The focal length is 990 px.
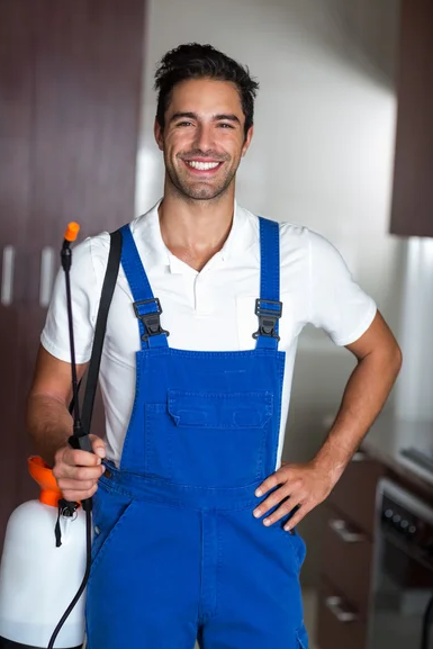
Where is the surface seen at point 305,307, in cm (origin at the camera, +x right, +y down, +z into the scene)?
(16, -3, 181)

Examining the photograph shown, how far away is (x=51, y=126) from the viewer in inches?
136

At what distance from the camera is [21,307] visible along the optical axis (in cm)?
348

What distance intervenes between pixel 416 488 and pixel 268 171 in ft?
5.00

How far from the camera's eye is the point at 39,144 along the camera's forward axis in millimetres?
3445

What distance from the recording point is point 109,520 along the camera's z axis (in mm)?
1690

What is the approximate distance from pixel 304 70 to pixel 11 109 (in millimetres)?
1134

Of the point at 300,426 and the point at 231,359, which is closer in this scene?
the point at 231,359

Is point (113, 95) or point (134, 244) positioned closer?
point (134, 244)

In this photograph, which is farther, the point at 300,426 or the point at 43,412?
the point at 300,426

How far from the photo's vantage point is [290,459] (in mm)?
3943

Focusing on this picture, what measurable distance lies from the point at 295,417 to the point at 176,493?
7.55ft

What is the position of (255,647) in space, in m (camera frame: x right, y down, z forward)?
(0.06, 0.53, 1.64)

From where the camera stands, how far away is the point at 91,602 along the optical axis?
167 centimetres

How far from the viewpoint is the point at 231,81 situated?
1823 millimetres

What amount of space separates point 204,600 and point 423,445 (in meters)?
1.62

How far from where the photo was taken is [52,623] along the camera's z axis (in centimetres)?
167

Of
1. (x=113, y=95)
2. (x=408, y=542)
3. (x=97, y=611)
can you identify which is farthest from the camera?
(x=113, y=95)

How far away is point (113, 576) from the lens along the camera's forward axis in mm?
1644

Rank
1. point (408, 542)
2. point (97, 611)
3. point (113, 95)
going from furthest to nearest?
1. point (113, 95)
2. point (408, 542)
3. point (97, 611)

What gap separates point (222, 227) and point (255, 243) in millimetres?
72

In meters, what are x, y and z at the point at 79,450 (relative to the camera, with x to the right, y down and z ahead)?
(-0.21, 0.19, 1.50)

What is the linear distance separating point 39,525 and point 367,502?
5.29 feet
